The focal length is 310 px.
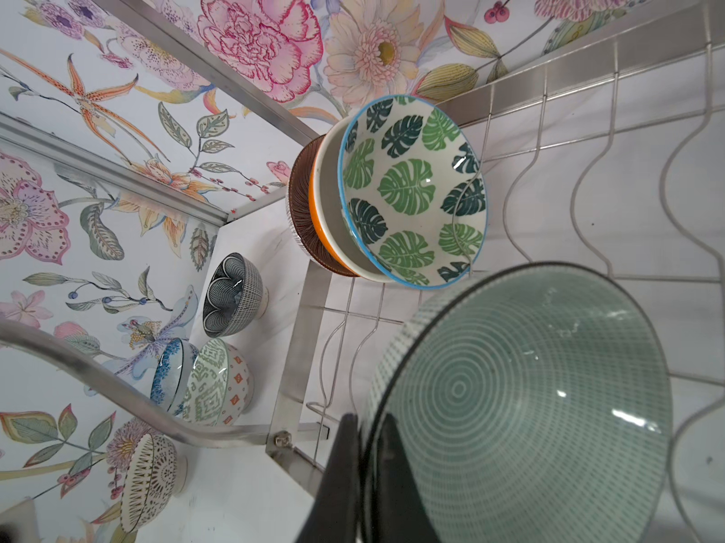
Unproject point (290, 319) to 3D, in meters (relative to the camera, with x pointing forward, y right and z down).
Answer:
(0.408, -0.096, 0.058)

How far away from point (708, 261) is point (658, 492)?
0.126 m

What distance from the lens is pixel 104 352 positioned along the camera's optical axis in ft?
1.883

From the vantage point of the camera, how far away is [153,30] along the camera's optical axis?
0.203 metres

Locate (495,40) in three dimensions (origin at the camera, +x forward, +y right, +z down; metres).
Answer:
(0.283, 0.129, -0.209)

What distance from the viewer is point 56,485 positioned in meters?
0.519

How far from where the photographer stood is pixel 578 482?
0.118m

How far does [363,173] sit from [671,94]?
0.660 feet

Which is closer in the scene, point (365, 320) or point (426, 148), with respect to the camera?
point (426, 148)

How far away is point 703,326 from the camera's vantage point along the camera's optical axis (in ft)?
0.511

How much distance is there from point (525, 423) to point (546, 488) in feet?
0.070

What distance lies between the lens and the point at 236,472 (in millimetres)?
396

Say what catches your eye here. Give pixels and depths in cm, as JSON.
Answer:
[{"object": "white-and-orange bowl", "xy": [326, 202], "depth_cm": 19.4}, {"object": "striped bowl", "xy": [301, 207], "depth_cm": 22.8}, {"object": "green leaf bowl", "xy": [410, 192], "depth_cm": 24.1}]

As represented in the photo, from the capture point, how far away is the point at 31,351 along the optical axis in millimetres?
173

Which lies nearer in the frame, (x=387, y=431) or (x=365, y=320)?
(x=387, y=431)

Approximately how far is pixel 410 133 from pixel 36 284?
2.167 feet

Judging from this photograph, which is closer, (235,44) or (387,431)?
(387,431)

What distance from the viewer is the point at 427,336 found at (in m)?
0.078
